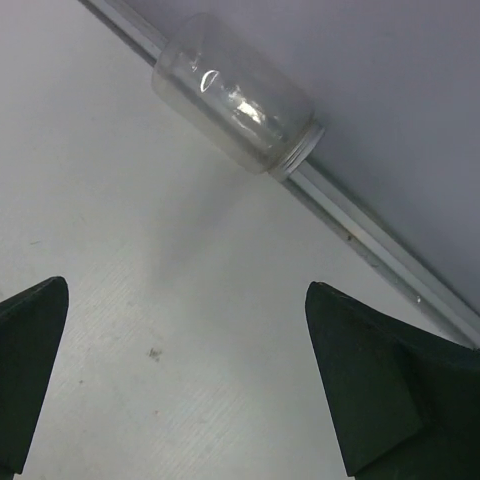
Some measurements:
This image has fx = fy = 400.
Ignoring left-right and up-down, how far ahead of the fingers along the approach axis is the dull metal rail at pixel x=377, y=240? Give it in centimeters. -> Approximately 15.0 cm.
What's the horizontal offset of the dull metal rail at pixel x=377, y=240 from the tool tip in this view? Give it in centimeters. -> 17.1 cm right.
